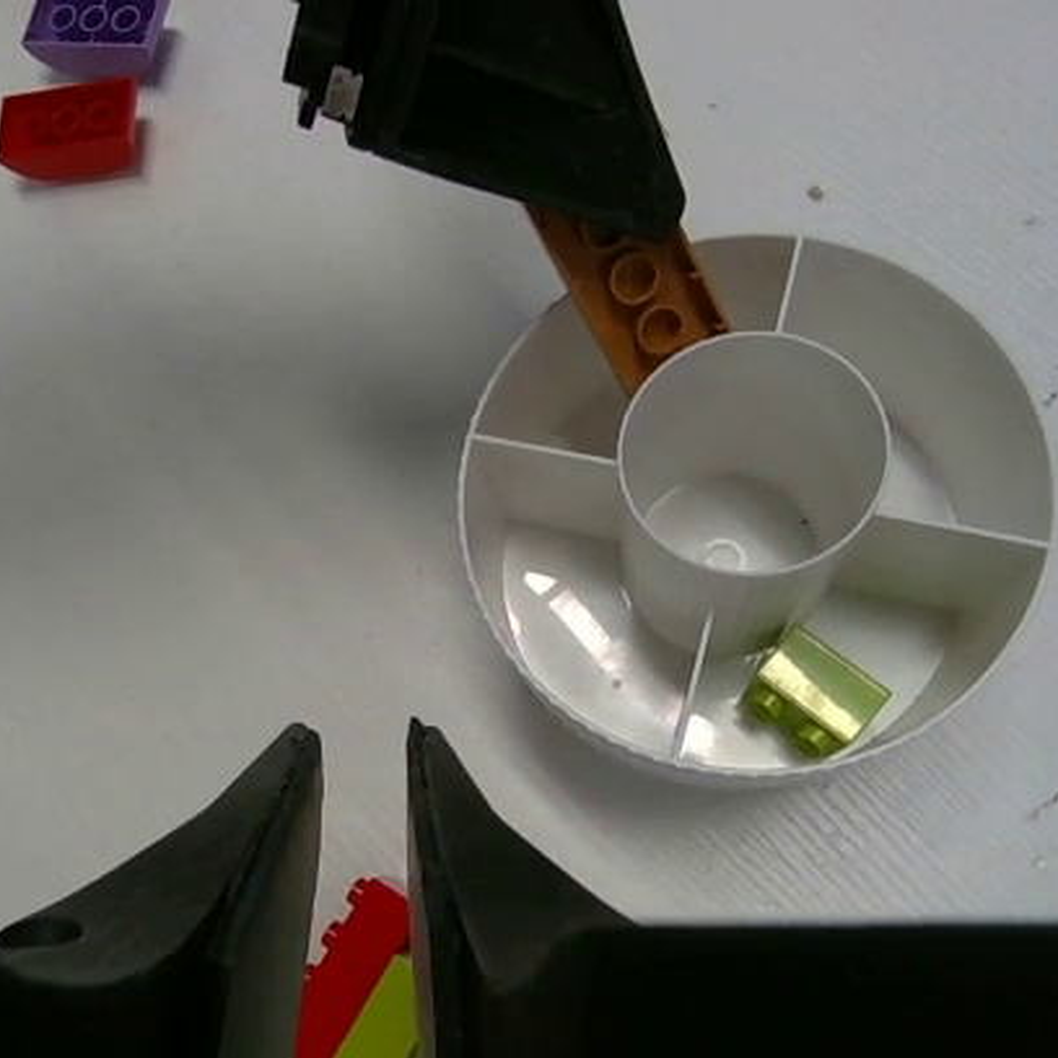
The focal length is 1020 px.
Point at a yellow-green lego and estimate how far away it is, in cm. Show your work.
Position in the image: (810, 693)
Edges: (762, 661), (861, 732)
Apparent size = √((861 - 762)² + (732 - 661)²) = 122 px
Physical size ≈ 3.2 cm
Distance from the camera = focal length × physical size / apparent size = 1020 × 3.2 / 122 = 26.8 cm
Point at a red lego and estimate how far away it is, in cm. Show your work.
Position in the image: (68, 130)
Edges: (67, 86), (67, 180)
Apparent size = 180 - 86 = 94 px
Physical size ≈ 3.9 cm
Distance from the camera = focal length × physical size / apparent size = 1020 × 3.9 / 94 = 42.3 cm
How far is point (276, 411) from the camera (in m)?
0.41
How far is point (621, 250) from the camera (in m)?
0.26
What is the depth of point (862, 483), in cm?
24.9
